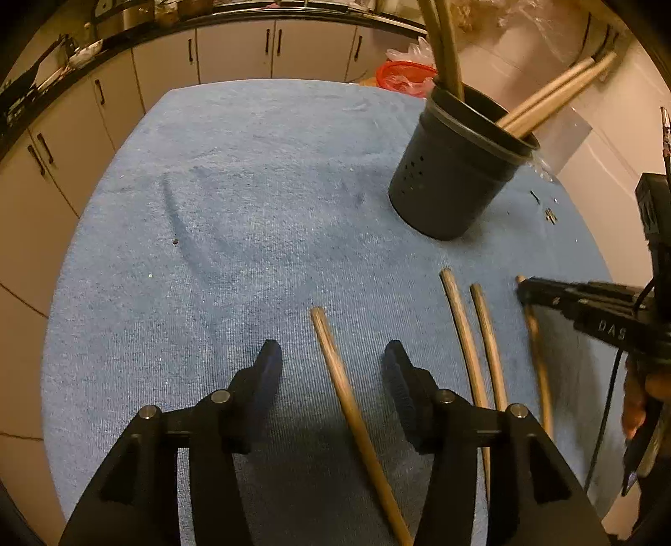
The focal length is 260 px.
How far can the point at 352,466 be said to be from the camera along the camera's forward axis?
0.347ft

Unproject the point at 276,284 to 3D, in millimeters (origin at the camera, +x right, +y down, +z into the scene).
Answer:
(-33, 3, 144)

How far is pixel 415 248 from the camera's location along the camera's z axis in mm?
175

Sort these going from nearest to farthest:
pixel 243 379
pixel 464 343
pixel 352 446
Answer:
1. pixel 243 379
2. pixel 352 446
3. pixel 464 343

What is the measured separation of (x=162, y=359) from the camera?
112mm

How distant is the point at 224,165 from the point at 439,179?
0.537 feet

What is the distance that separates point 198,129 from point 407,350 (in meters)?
0.270

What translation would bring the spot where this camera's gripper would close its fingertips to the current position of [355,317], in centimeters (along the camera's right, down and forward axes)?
(1.2, -1.3, 1.3)

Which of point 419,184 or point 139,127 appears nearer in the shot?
point 419,184

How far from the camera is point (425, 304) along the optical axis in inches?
6.15

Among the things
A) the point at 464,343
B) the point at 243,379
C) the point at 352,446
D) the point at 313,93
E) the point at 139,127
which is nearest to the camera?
the point at 243,379

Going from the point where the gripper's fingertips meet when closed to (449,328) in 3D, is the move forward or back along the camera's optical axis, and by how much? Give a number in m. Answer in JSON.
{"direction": "forward", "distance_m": 0.021}

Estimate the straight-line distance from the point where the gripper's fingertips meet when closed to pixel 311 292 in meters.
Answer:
0.034

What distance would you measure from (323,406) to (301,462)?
0.032 m

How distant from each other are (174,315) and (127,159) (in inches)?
7.32

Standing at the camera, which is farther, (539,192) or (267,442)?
(539,192)

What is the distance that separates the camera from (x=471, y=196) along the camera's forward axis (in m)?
0.143

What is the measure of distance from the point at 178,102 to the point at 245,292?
0.297 meters

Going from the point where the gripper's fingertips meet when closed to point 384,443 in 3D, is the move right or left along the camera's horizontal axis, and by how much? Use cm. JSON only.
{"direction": "right", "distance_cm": 2.7}

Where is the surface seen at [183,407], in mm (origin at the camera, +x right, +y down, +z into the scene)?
(-77, 65, 104)

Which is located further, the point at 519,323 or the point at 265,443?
the point at 519,323

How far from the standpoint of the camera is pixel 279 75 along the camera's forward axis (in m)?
0.956

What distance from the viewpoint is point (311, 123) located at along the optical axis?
23.1cm

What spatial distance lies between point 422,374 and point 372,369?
4.3 centimetres

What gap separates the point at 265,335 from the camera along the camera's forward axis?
0.130 metres

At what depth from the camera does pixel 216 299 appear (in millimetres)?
133

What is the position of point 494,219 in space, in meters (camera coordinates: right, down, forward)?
(0.160, -0.060, 0.215)
